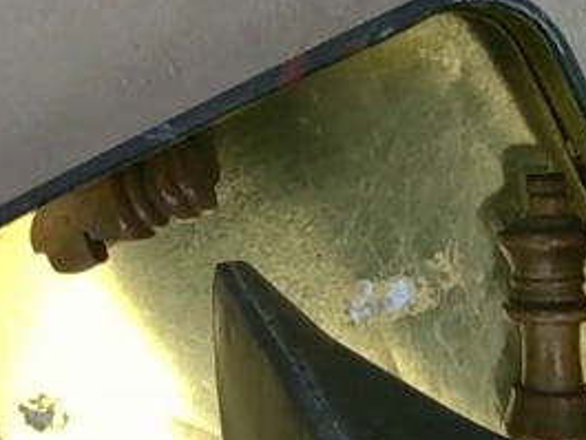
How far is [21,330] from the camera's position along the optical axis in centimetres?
21.3

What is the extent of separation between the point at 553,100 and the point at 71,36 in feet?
0.319

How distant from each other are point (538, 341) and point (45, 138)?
0.108 meters

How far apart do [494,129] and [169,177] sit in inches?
2.51

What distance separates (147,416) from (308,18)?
93 millimetres

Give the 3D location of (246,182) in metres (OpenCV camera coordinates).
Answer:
(-0.010, -0.008, 0.204)

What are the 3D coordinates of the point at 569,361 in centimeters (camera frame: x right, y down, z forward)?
(4.9, 2.6, 18.9)

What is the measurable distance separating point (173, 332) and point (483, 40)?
8.7 cm

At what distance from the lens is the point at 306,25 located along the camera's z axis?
19.8 centimetres

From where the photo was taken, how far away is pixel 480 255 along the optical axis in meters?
0.201

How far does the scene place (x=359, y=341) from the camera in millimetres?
206

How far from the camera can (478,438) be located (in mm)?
86

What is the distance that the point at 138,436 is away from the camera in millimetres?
214

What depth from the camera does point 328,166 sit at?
0.202 metres

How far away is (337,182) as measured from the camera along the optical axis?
0.662 ft

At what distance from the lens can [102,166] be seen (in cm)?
18.1

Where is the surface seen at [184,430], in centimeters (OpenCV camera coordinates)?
(-2.4, 4.6, 21.3)
